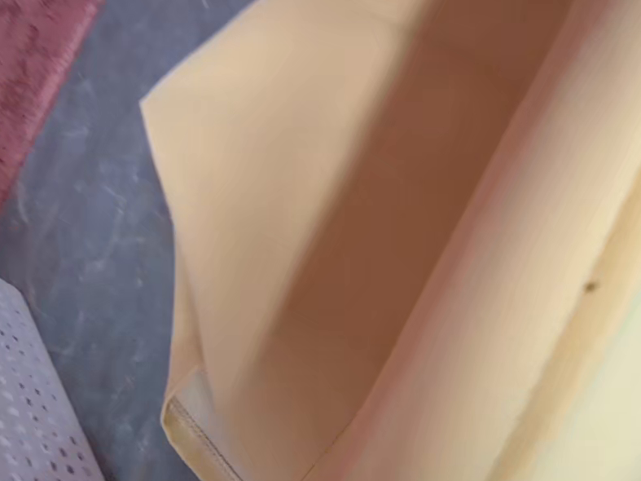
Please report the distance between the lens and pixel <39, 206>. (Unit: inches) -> Looks like 17 inches.
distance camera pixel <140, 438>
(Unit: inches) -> Around 12 inches.
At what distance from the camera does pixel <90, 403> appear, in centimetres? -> I'd estimate 34 centimetres.
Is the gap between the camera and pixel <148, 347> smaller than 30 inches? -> Yep.
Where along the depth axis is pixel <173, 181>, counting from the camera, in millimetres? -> That's 262 millimetres.
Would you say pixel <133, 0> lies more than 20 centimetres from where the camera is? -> Yep.
